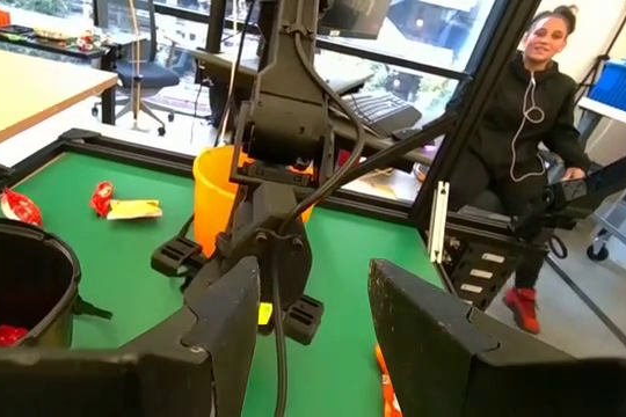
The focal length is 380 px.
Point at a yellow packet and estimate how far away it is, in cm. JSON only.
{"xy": [132, 209], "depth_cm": 58.3}
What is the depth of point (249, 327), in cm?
8.8
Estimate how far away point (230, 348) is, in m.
0.07
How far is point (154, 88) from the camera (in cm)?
276.3
